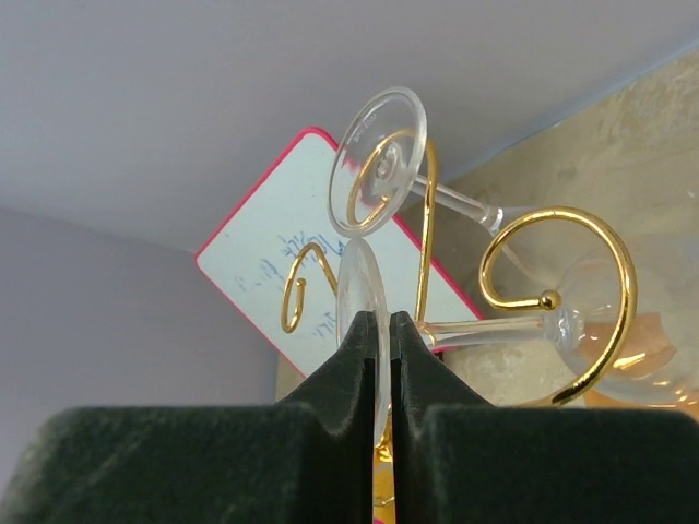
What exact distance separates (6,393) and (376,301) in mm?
880

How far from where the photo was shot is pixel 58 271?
88.6 cm

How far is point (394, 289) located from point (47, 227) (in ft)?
2.273

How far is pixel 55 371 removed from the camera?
84.1 centimetres

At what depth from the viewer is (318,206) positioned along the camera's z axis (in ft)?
1.790

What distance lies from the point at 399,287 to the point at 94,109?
1.366 ft

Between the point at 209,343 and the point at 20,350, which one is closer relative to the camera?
the point at 20,350

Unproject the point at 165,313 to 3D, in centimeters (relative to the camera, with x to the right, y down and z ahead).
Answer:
(-36.2, 10.3, 96.9)

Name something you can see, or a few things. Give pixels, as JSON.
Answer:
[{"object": "gold scroll", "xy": [549, 299]}]

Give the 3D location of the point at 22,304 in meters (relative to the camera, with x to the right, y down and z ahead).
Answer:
(-0.552, 0.072, 0.843)

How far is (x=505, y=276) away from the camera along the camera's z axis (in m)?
0.560

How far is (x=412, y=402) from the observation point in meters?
0.076

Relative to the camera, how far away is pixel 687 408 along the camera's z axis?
351 millimetres

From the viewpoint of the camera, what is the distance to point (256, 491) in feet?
0.102

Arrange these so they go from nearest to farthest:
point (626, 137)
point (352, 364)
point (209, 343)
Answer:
point (352, 364) < point (626, 137) < point (209, 343)

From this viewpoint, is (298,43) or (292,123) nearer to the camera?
(298,43)

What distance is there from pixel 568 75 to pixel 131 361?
0.854 m

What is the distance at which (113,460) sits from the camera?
3.3cm
